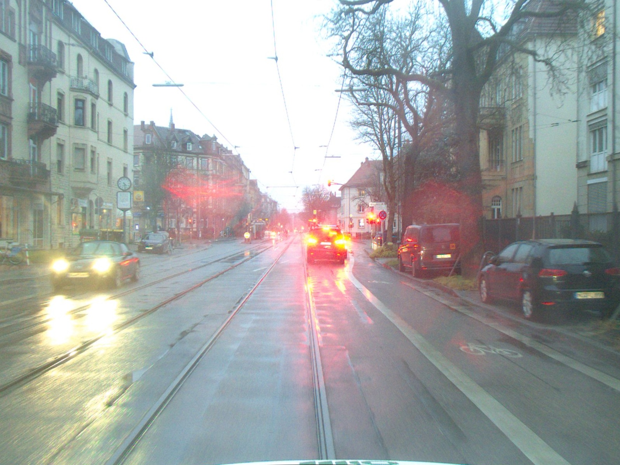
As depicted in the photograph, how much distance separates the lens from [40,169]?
127 ft

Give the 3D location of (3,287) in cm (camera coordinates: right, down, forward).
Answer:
(-891, 154, 1831)

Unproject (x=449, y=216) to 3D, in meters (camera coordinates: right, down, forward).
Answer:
(9.05, -1.02, 40.59)

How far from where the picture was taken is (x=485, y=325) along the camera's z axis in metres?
10.9

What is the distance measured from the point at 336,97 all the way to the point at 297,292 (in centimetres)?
2517

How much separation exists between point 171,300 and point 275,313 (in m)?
3.42

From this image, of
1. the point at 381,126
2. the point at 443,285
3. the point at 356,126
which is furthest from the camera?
the point at 356,126

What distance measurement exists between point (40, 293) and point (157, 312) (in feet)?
18.9

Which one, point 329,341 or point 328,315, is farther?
point 328,315

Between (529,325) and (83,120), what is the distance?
4200cm

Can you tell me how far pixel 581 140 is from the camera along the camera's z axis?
1317 inches

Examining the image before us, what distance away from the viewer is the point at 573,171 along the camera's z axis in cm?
4129

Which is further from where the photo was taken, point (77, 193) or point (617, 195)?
point (77, 193)

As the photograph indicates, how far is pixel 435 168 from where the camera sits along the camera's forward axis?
147 ft

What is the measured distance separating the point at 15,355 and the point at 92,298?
257 inches

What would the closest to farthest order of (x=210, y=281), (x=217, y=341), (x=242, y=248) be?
(x=217, y=341) < (x=210, y=281) < (x=242, y=248)

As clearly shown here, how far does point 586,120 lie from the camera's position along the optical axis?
32.8 meters

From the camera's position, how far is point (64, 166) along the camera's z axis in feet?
147

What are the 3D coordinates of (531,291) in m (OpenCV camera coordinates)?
(4.19, 1.06, 11.77)

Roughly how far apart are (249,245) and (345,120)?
3286cm

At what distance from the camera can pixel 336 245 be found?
3017 centimetres

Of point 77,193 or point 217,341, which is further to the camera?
point 77,193

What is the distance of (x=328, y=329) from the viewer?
10.0 metres
